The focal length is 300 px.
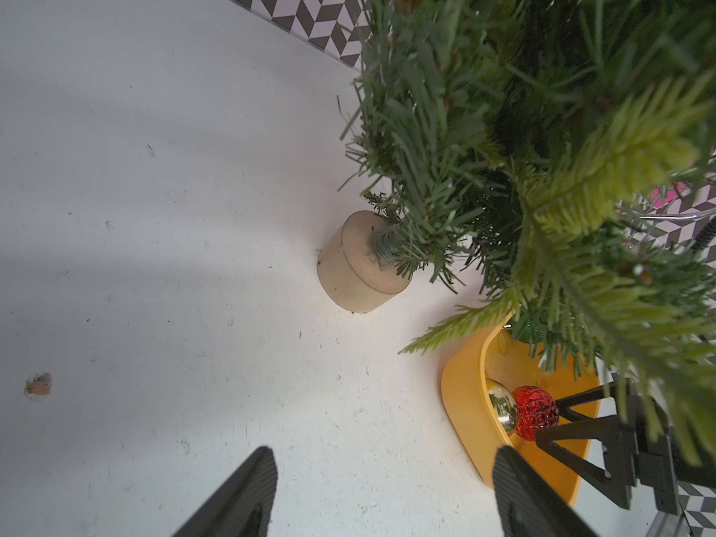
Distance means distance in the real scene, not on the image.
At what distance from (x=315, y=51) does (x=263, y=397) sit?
44.9 centimetres

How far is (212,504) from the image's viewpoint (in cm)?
6.6

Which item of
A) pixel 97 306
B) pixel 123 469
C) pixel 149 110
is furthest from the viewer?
pixel 149 110

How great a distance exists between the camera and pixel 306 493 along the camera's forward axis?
0.692 feet

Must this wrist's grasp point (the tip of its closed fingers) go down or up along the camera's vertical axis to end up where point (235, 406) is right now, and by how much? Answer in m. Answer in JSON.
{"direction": "down", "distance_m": 0.036}

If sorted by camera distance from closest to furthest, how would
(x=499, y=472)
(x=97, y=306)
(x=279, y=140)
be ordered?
(x=499, y=472) → (x=97, y=306) → (x=279, y=140)

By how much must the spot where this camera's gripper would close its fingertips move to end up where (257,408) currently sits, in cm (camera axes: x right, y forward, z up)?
(-7.6, 12.4, -4.1)

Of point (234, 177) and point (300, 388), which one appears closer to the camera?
point (300, 388)

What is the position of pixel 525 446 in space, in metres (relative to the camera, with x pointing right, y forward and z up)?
(0.208, 0.356, -0.207)

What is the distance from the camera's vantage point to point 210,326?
0.728ft

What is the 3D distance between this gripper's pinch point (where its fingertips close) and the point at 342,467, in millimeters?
168

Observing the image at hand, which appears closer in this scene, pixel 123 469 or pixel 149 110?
pixel 123 469

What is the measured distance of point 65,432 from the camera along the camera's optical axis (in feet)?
0.531

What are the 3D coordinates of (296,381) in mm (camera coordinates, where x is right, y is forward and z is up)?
(-49, 240, -87)

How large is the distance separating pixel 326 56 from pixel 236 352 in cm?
43.2

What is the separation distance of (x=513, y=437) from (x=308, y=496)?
0.270 meters

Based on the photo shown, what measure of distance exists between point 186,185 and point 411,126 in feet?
0.745

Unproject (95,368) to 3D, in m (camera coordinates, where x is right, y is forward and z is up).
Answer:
(-0.154, 0.179, -0.056)

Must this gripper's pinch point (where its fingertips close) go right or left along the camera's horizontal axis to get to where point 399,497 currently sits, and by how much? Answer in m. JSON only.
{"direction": "right", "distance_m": 0.033}

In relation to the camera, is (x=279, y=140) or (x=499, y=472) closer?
(x=499, y=472)

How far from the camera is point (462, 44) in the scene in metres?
0.080

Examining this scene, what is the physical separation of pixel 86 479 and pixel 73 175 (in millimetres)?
180

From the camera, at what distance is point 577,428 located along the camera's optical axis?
25.7 centimetres

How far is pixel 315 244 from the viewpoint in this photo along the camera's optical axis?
0.306m

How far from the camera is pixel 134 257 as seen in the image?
0.214 meters

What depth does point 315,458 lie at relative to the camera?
22.4 cm

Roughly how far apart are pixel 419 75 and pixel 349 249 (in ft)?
0.579
